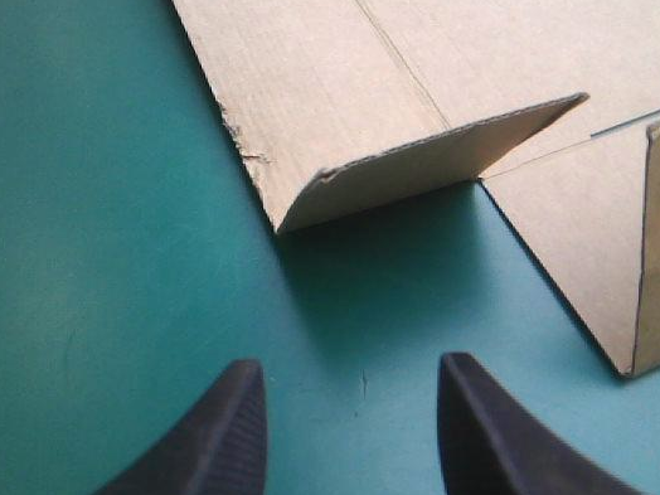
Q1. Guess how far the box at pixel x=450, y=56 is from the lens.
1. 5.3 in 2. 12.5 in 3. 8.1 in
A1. 2

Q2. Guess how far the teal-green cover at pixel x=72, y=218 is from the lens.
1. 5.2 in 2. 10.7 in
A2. 2

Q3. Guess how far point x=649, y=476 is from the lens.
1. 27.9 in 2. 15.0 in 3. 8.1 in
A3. 3

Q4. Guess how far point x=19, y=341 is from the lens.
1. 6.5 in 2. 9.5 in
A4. 2

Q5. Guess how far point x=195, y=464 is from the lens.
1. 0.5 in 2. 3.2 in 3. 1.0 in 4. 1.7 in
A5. 2

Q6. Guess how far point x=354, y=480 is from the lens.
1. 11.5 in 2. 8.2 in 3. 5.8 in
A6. 2

